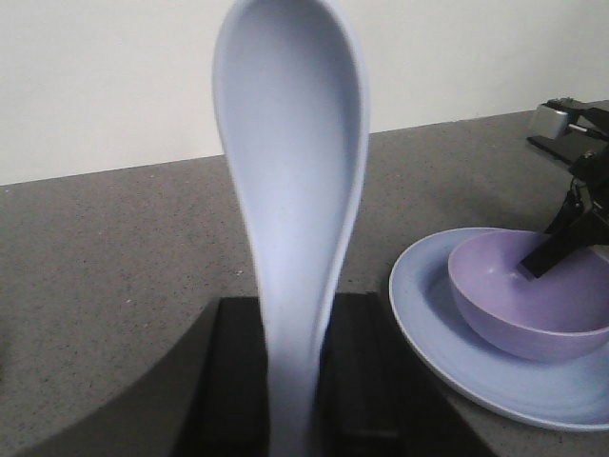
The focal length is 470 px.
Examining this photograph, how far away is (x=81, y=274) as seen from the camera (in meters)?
0.482

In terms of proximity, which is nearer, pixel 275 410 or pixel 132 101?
pixel 275 410

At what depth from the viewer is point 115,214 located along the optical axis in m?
0.576

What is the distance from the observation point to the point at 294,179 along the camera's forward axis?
11.2cm

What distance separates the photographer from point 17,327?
0.423 meters

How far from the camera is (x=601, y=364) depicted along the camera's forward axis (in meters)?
0.378

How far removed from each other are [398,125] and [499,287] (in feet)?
1.377

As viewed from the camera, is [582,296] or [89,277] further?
[89,277]

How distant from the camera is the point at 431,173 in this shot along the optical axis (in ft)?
2.175

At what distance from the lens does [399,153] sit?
716 mm

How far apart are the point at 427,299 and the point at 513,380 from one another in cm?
9.8

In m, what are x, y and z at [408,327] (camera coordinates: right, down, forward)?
(0.093, 0.096, 0.384)

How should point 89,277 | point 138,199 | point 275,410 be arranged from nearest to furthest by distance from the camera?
1. point 275,410
2. point 89,277
3. point 138,199

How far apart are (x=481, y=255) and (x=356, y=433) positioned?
1.291 ft

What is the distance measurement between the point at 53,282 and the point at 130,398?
1.494 feet

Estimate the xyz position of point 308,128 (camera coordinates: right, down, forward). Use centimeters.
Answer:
(0.3, -1.9, 11.1)

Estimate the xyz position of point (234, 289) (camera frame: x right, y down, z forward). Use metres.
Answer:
(-0.059, 0.080, 0.463)

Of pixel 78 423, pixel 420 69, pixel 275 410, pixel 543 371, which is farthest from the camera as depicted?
pixel 420 69

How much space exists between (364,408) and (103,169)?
66.5cm

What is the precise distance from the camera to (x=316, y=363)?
99 mm

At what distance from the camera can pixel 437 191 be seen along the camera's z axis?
2.041ft

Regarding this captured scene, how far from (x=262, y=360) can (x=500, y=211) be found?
1.829 ft

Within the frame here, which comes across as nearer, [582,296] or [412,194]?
[582,296]
